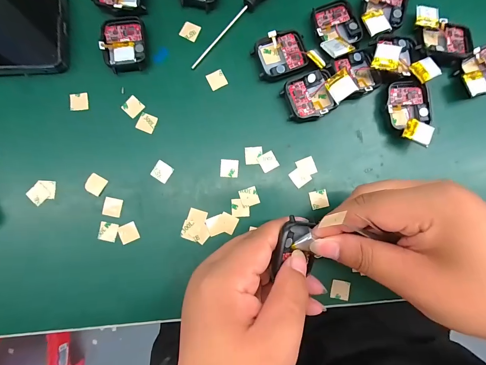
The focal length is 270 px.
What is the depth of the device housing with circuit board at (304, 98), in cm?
22.9
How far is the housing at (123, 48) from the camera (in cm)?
23.3
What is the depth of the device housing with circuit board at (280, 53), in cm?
23.4
